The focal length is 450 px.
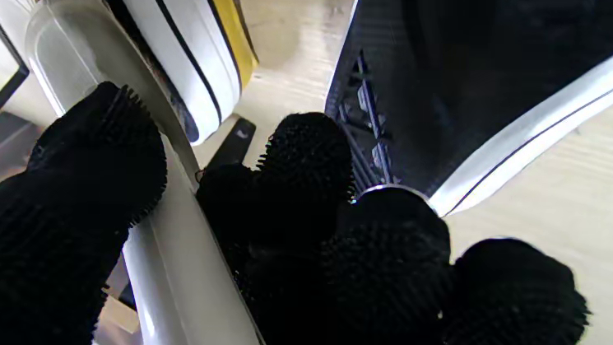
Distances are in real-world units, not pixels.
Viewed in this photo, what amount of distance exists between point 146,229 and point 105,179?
18 millimetres

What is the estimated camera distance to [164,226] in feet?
0.285

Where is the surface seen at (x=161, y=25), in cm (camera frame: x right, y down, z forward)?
(-5.6, -5.7, 17.2)

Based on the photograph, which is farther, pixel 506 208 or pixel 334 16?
pixel 506 208

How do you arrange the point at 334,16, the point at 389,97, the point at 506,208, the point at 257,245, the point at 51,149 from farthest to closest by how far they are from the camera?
the point at 506,208, the point at 334,16, the point at 389,97, the point at 257,245, the point at 51,149

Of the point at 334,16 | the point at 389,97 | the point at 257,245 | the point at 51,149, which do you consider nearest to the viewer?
the point at 51,149

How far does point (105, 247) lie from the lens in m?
0.068

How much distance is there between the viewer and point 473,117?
10.4 cm

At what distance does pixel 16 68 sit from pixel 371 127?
0.483 m

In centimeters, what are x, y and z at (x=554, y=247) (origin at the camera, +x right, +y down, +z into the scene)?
(13.4, 4.2, 26.4)

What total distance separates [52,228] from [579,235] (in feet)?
0.829

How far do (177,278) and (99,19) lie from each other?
0.082m

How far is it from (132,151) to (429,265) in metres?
0.058

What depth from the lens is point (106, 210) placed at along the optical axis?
0.070 m

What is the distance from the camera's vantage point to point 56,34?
0.387 feet

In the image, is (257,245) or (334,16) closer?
(257,245)

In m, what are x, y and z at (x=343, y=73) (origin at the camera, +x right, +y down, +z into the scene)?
(0.011, -0.031, 0.149)

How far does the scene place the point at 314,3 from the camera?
0.653ft

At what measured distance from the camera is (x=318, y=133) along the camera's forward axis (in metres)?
0.101

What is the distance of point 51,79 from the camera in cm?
12.1

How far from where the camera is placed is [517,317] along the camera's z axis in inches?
3.19

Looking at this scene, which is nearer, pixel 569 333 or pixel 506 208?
pixel 569 333
